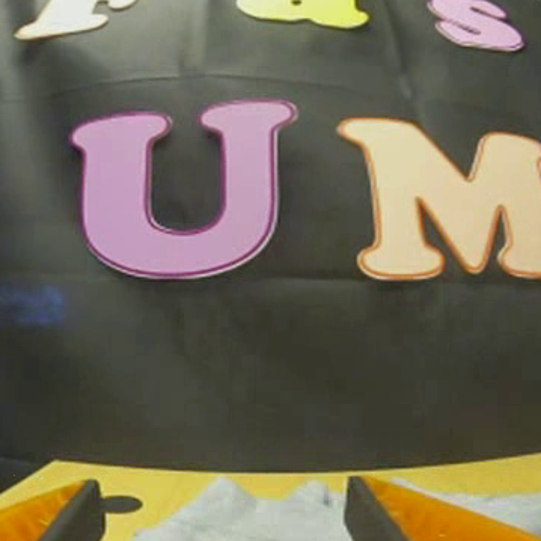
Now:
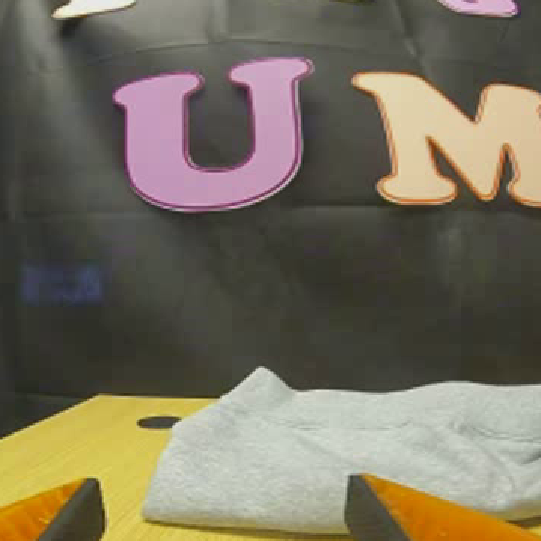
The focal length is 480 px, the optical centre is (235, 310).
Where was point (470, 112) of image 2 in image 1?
[464, 166]
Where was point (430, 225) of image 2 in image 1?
[410, 300]
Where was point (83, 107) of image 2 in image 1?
[40, 147]
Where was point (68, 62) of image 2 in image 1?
[28, 92]
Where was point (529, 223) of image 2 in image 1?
[516, 295]
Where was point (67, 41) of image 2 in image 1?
[28, 66]
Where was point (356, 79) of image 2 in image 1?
[343, 126]
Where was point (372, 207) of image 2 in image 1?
[350, 280]
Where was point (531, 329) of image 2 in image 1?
[510, 408]
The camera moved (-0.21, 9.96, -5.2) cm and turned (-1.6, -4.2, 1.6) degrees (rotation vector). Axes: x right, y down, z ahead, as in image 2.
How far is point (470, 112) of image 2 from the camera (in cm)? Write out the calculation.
Match in image 1: (464, 166)
Lens distortion: too large to triangulate
Depth ≈ 66.4 cm
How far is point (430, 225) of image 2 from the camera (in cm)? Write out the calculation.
Match in image 1: (410, 300)
Lens distortion: too large to triangulate
Depth ≈ 67.7 cm
